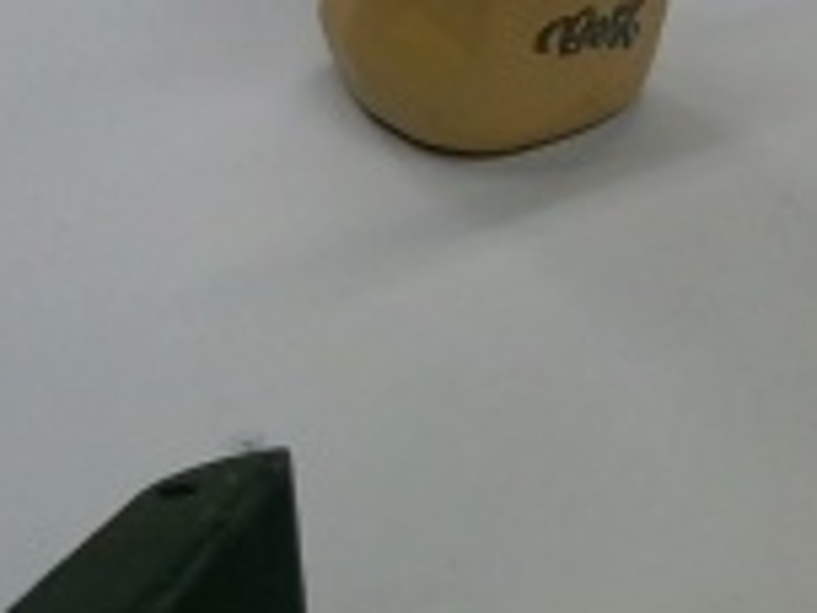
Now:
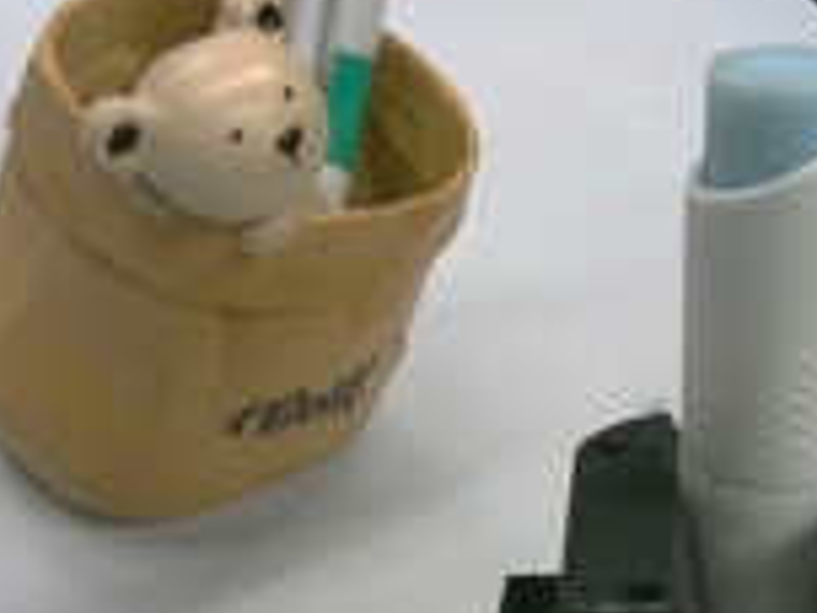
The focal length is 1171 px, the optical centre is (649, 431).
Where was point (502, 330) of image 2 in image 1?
[750, 38]
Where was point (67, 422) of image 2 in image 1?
[417, 58]
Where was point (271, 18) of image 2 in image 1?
out of view
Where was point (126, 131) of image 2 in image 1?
out of view
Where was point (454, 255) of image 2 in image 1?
out of view
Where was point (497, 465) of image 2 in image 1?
[759, 122]
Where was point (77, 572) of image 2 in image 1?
[438, 189]
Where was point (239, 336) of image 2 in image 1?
out of view
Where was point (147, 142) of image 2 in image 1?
out of view
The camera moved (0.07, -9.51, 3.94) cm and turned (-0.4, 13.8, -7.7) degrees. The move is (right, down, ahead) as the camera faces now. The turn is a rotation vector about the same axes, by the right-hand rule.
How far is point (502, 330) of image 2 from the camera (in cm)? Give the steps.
Same point in image 1: (750, 38)
Lens distortion: small
Corrected for the turn = (750, 38) rotated by (0.4, -13.8, 7.7) degrees = (520, 26)
Shift in y = 26 − 330 = -304 px
Pixels from centre = 26 − 431 = -405 px
Depth = (focal length × move down − pixels from centre × move ahead) / shift = (1171 × (-9.51) − (-405) × 3.94) / (-304) = (-11136.21 − (-1595.7)) / (-304) = -9540.51 / (-304) = 31.4 cm
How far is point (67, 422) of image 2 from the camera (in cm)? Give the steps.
Same point in image 1: (417, 58)
Lens distortion: small
Corrected for the turn = (417, 58) rotated by (0.4, -13.8, 7.7) degrees = (162, -30)
Shift in y = -30 − 422 = -452 px
Pixels from centre = -30 − 431 = -461 px
Depth = (focal length × move down − pixels from centre × move ahead) / shift = (1171 × (-9.51) − (-461) × 3.94) / (-452) = (-11136.21 − (-1816.34)) / (-452) = -9319.87 / (-452) = 20.6 cm
